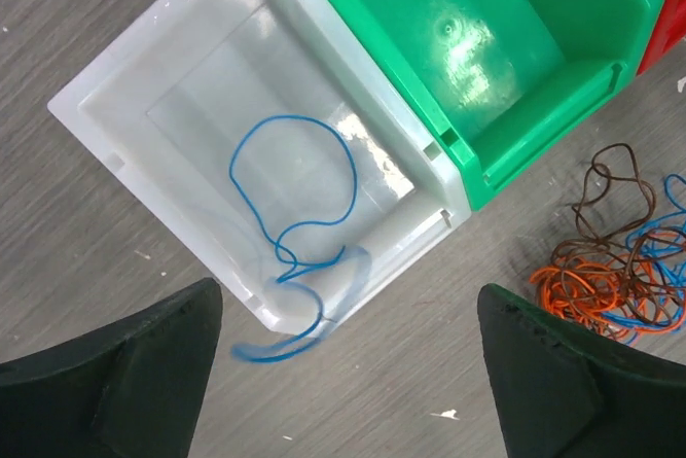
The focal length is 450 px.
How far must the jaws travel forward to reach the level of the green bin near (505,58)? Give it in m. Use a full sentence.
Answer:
Counting only the direction the gripper points, the green bin near (505,58) is ahead of the jaw tips by 0.177 metres.
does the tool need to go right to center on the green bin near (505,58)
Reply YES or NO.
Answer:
YES
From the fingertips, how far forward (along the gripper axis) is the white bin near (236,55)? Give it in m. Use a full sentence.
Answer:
For the fingertips to be even with the white bin near (236,55), the arm must advance 0.164 metres.
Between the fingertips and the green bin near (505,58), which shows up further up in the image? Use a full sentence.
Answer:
In the image, the green bin near (505,58) appears further up.
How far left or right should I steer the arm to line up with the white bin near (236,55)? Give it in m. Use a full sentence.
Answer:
The lateral shift required before the jaws line up with the white bin near (236,55) is 0.067 metres left.
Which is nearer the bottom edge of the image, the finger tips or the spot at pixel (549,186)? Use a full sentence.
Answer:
The finger tips are nearer the bottom of the image than the spot at pixel (549,186).
